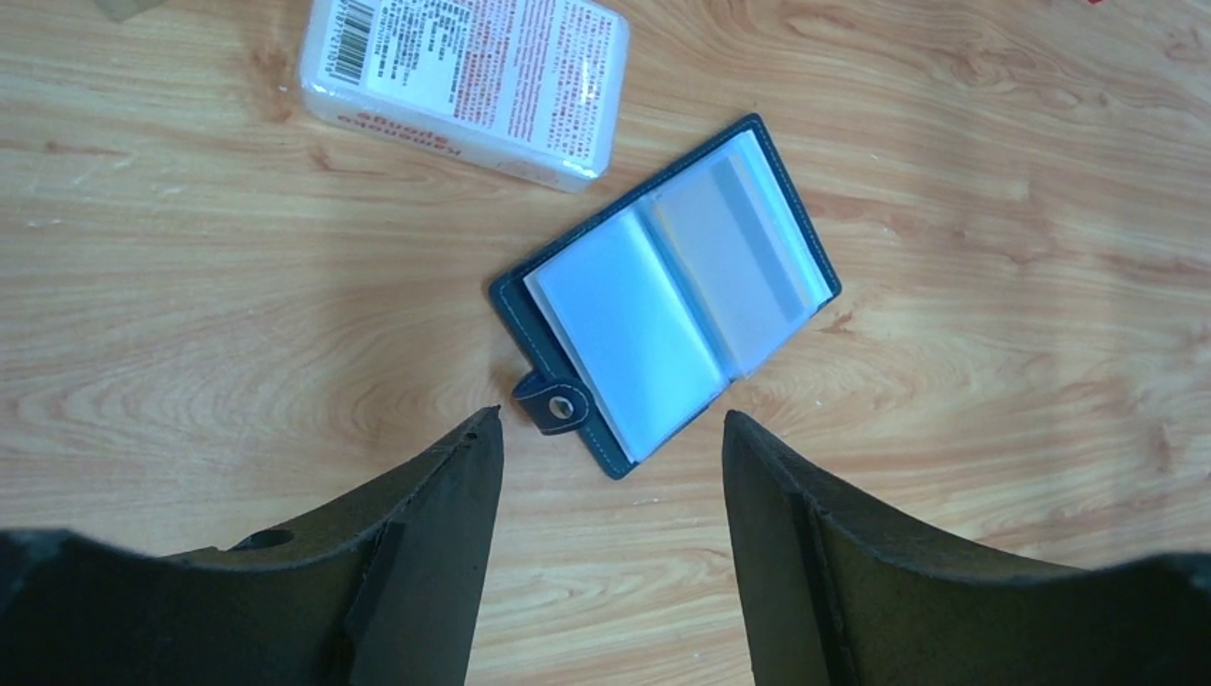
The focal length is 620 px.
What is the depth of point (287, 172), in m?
0.219
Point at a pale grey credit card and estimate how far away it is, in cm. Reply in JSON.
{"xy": [746, 236], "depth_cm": 29.0}
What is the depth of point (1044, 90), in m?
0.403
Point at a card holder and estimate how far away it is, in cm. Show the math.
Location: (671, 286)
Edge pixels: (605, 208), (723, 388)
Span in the image = sqrt((723 - 605)^2 + (388 - 208)^2) = 215 px
True span: about 9.8 cm
Distance from the camera = focal length * true span / span in the image = 620 * 9.8 / 215 = 28.3 cm
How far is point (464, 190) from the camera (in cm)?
24.6
